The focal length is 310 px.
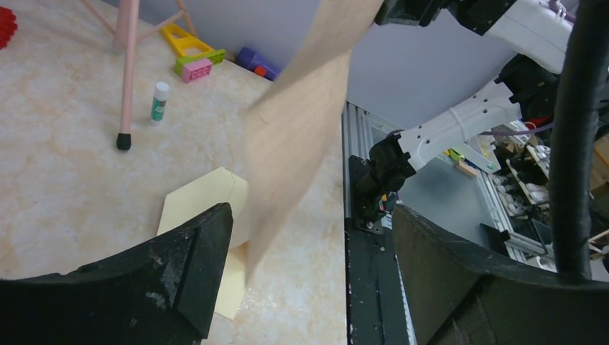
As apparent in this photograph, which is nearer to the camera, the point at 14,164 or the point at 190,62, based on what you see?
the point at 14,164

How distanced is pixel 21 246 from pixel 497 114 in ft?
2.22

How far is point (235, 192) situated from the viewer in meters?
0.53

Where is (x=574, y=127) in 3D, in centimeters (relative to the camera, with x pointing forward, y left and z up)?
(6.6, -5.7, 1.0)

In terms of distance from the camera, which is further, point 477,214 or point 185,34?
point 477,214

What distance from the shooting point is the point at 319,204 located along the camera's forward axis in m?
0.61

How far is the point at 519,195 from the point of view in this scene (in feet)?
9.27

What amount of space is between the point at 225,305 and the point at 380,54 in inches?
26.34

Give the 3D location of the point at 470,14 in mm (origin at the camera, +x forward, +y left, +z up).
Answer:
(320, -168, 165)

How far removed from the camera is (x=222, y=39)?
769 millimetres

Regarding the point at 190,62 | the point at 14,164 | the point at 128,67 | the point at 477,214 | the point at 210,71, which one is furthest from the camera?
the point at 477,214

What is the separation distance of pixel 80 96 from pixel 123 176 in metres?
0.16

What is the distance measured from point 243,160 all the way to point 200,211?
0.462 feet

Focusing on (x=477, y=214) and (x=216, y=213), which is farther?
(x=477, y=214)

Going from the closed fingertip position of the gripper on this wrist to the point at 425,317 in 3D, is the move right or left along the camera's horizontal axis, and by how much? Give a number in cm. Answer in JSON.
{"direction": "right", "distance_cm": 3.9}

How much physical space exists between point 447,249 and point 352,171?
62.5 cm

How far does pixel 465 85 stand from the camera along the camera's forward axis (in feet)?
2.75

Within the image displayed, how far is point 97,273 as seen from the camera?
6.6 centimetres

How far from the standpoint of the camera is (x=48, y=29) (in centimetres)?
53.9

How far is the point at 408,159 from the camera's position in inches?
22.16

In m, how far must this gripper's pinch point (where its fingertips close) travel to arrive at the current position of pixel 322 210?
0.46

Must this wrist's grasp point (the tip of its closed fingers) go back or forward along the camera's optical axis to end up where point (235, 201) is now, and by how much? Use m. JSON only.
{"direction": "forward", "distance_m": 0.375}

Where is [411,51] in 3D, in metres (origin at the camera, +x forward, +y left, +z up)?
(0.774, -0.255, 0.303)

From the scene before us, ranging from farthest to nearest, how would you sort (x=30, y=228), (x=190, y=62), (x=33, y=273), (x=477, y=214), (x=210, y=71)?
1. (x=477, y=214)
2. (x=210, y=71)
3. (x=190, y=62)
4. (x=30, y=228)
5. (x=33, y=273)

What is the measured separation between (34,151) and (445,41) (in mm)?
831

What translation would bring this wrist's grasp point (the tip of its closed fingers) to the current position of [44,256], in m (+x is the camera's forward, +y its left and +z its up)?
(0.205, 0.307, -0.077)

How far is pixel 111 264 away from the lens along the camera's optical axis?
0.08 metres
